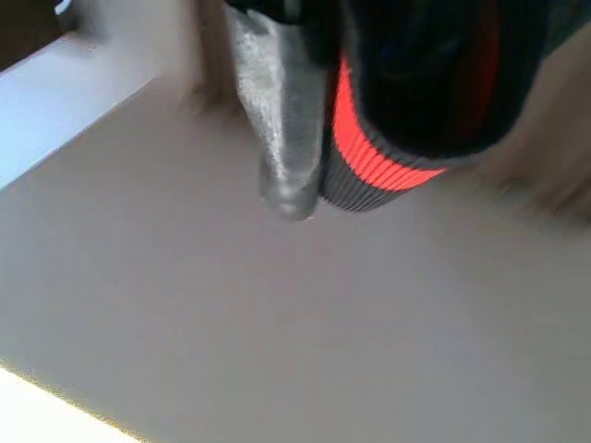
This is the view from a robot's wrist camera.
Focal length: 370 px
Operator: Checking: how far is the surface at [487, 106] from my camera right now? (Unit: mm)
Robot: Roughly 74 millimetres
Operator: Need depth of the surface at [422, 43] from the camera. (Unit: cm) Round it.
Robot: Roughly 8 centimetres
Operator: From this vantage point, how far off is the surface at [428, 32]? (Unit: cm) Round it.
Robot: Roughly 8 centimetres
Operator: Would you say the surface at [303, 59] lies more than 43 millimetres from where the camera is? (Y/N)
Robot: Y
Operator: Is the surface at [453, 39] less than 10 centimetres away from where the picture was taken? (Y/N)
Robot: Y
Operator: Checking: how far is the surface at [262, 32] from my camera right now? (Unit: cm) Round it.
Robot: Roughly 10 centimetres
